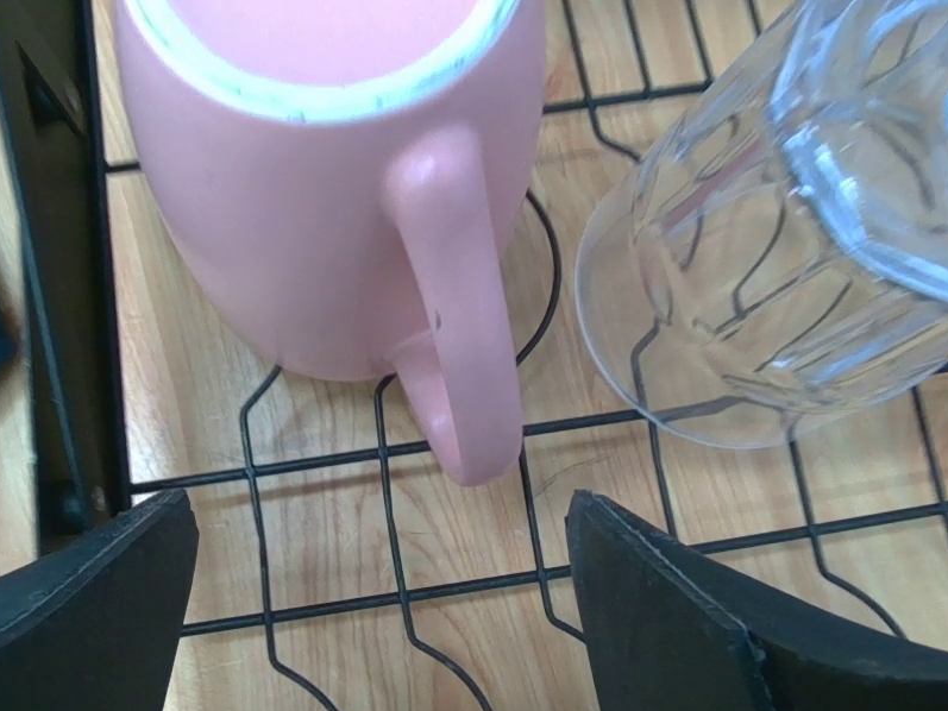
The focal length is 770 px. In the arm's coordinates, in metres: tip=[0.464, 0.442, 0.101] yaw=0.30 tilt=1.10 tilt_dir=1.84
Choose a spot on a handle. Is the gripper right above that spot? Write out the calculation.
Handle: at (453, 360)
Spot straight below the gripper: (369, 539)
Offset right in the picture ≈ 0.011 m
Offset up in the picture ≈ 0.023 m
Picture right, in the arm's axes = (cos(yaw), sin(yaw)) = (cos(0.30), sin(0.30)) = (0.955, 0.296)
Picture up, in the arm's axes = (-sin(yaw), cos(yaw)) = (-0.296, 0.955)
Move = offset right * picture right + offset up * picture up = 0.011 * (0.955, 0.296) + 0.023 * (-0.296, 0.955) = (0.004, 0.025) m
Target = tip + move = (0.464, 0.442) + (0.004, 0.025) = (0.468, 0.467) m
Length of the move = sqrt(0.004^2 + 0.025^2) = 0.025 m
Lined up (within 0.02 m)? 0.025 >= 0.02, so no
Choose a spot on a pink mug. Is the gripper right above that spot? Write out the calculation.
Pink mug: at (337, 114)
Spot straight below the gripper: (369, 539)
Offset right in the picture ≈ -0.007 m
Offset up in the picture ≈ 0.047 m
Picture right, in the arm's axes = (cos(yaw), sin(yaw)) = (cos(0.30), sin(0.30)) = (0.955, 0.296)
Picture up, in the arm's axes = (-sin(yaw), cos(yaw)) = (-0.296, 0.955)
Move = offset right * picture right + offset up * picture up = -0.007 * (0.955, 0.296) + 0.047 * (-0.296, 0.955) = (-0.021, 0.043) m
Target = tip + move = (0.464, 0.442) + (-0.021, 0.043) = (0.443, 0.485) m
Length of the move = sqrt((-0.021)^2 + 0.043^2) = 0.048 m
Lined up (within 0.02 m)? 0.048 >= 0.02, so no
